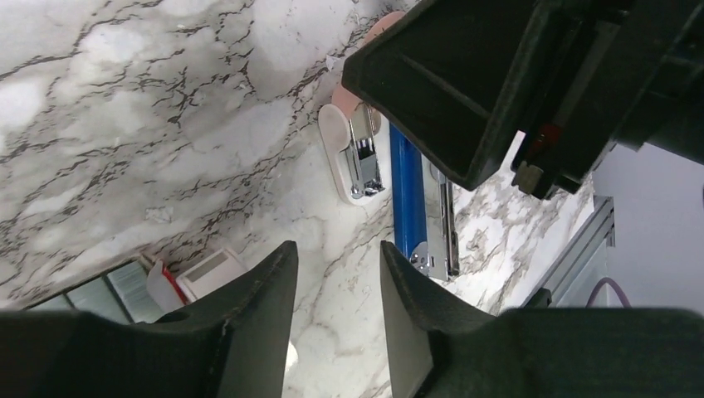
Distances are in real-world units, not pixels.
distance between the spot at pixel (365, 253) and the spot at pixel (152, 283): 129 mm
the spot at pixel (653, 215) camera depth: 506 mm
which nearer the spot at pixel (680, 133) vs the spot at pixel (455, 144): the spot at pixel (680, 133)
depth reading for the spot at pixel (152, 283): 158 mm
estimated depth of the spot at pixel (476, 76): 113 mm
